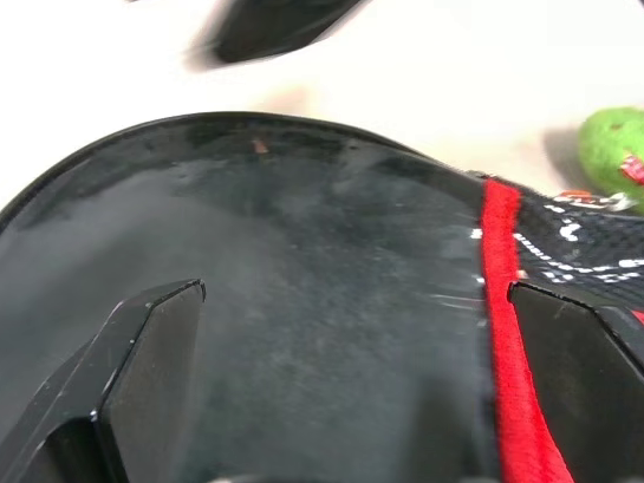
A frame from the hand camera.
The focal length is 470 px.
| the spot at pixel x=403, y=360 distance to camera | 13 centimeters |
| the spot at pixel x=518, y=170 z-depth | 23 centimeters |
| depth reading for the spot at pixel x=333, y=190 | 17 centimeters |
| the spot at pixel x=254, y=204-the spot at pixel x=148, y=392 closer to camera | the spot at pixel x=148, y=392 |
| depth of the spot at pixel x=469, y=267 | 15 centimeters |
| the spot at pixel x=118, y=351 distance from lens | 7 centimeters |
